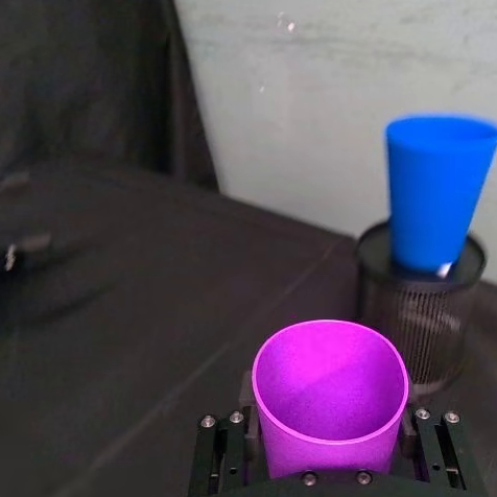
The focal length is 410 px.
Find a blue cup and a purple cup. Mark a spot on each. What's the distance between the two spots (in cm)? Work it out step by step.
Blue cup: pixel (439, 154), depth: about 20.8 cm
Purple cup: pixel (330, 378), depth: about 16.4 cm
Gap across the image: about 11.6 cm
Depth gap = 20.8 - 16.4 = 4.4 cm
Total distance = sqrt(gap across the image^2 + depth gap^2) = sqrt(11.6^2 + 4.4^2) = 12.4 cm
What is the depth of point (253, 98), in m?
0.846
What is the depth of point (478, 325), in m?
0.344
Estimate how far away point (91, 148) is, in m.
0.799
